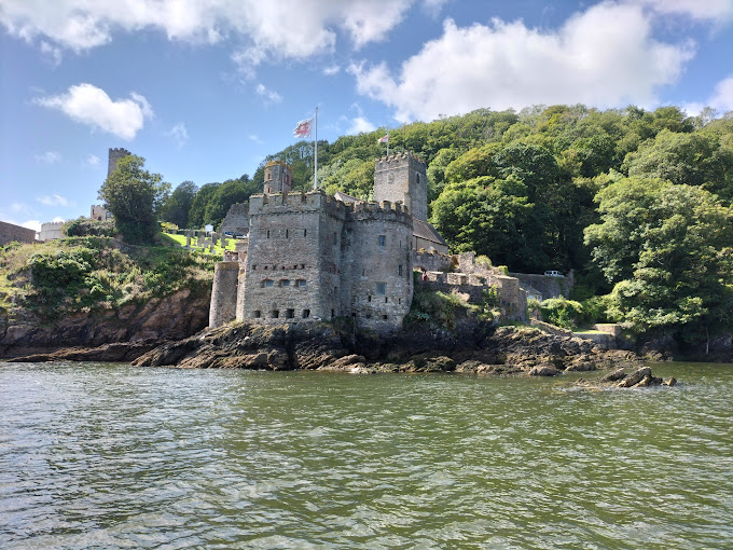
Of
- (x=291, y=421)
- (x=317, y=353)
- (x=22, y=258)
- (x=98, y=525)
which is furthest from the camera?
(x=22, y=258)

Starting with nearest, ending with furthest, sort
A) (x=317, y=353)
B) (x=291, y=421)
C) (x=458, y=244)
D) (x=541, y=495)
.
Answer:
(x=541, y=495) < (x=291, y=421) < (x=317, y=353) < (x=458, y=244)

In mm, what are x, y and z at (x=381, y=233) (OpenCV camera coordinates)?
(1134, -3235, 40656)

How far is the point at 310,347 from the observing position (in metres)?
35.1

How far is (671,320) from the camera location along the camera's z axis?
41438mm

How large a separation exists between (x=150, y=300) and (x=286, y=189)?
1626 cm

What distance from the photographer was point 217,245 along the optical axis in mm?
59188

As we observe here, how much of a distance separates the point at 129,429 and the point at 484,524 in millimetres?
10604

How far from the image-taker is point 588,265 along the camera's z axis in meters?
53.8

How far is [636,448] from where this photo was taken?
1312 cm

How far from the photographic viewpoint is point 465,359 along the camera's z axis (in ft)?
115

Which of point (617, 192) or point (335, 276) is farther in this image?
point (617, 192)

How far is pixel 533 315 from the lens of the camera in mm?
43188

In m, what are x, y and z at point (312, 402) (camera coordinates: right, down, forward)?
(-2.01, 4.72, 19.28)

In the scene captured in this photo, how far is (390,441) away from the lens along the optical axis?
1353cm

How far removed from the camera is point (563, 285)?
52.1 meters

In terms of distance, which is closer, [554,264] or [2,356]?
[2,356]

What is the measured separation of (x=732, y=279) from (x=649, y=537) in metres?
46.2

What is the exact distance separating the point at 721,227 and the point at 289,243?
3769cm

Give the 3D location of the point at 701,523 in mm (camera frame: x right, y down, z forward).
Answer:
(5379, 3993, 8383)

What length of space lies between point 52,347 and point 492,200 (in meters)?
43.8

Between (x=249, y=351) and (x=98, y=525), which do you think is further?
(x=249, y=351)

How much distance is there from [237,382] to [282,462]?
48.8ft
